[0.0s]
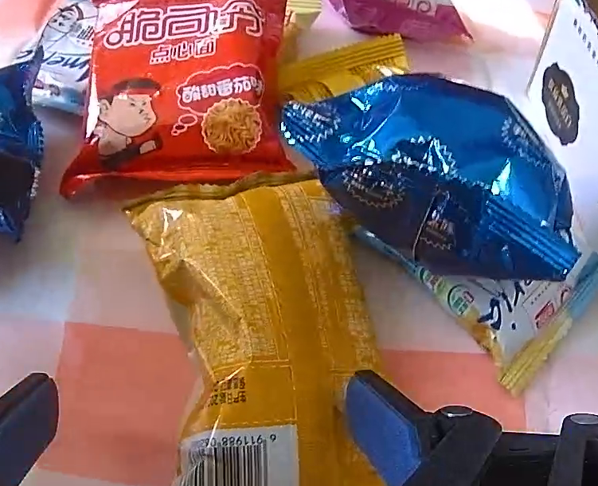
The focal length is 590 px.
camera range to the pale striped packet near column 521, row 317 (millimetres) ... 195
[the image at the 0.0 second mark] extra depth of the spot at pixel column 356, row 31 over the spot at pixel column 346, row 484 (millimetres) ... 140
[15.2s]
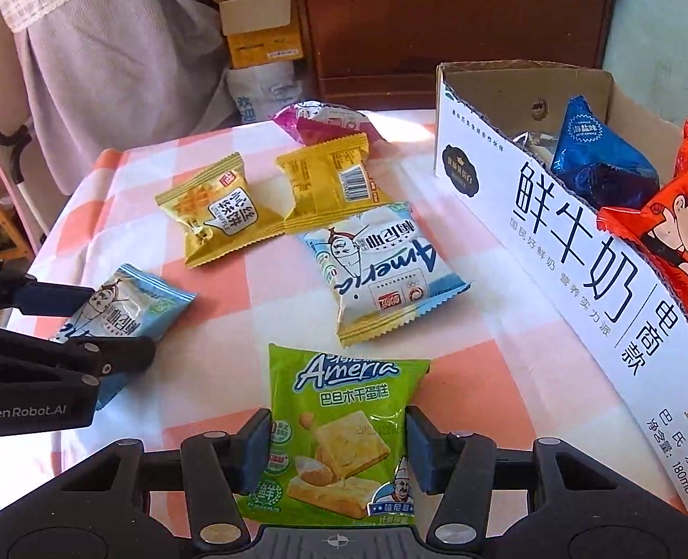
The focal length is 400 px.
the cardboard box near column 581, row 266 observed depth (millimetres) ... 163
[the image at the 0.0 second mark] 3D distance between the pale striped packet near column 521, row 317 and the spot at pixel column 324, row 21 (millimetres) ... 187
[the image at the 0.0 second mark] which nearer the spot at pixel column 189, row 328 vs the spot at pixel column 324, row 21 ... spot at pixel column 189, row 328
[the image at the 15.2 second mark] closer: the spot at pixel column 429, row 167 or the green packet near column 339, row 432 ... green packet near column 339, row 432
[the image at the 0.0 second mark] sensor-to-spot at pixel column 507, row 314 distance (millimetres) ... 194
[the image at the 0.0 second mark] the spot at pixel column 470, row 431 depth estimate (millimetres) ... 88
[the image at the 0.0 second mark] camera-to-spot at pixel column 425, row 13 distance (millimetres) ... 270
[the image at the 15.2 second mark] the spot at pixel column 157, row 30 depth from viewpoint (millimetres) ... 492
